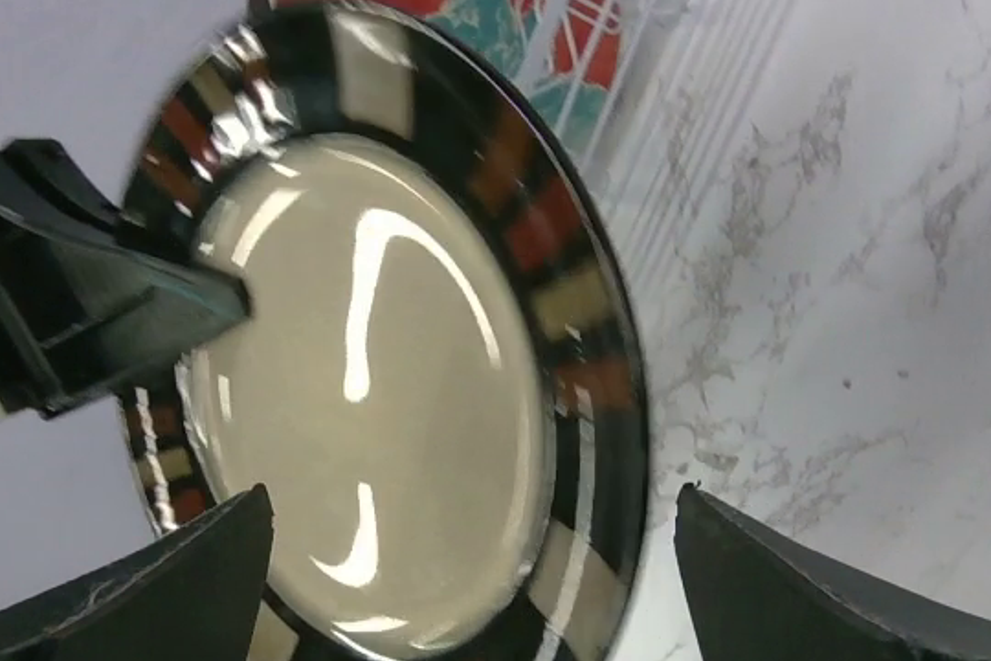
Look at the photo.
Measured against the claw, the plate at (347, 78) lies left.
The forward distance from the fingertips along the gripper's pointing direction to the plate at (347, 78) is 10 centimeters.
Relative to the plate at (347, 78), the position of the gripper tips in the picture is lower.
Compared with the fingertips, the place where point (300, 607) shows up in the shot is lower.
